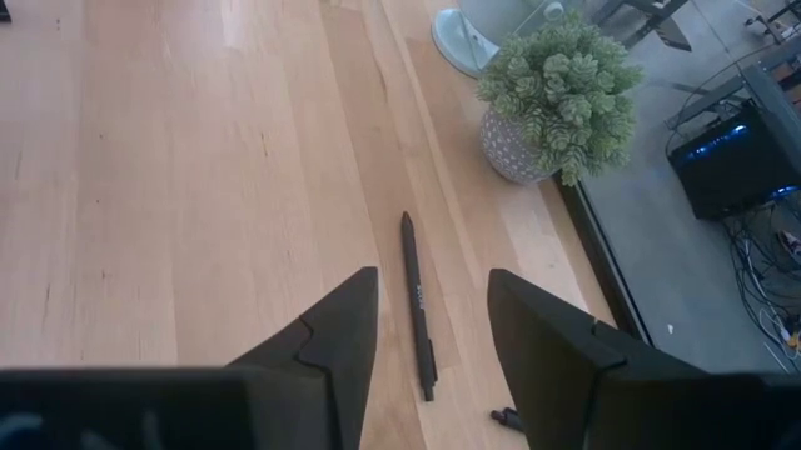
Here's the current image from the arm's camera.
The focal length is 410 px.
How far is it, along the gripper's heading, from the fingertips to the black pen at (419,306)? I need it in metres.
0.165 metres
